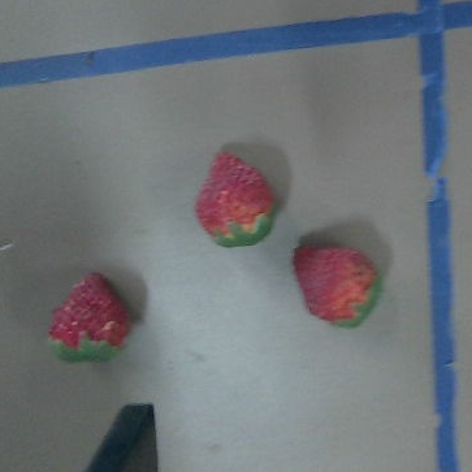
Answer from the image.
Q: So is the strawberry seen at (89, 327) left of the fingers, or right of them? Reply in plain English.
A: That's left.
Q: Along the viewing direction, how far away is the strawberry seen at (89, 327)? Reply in plain English.
A: I'd say 24.9 cm.
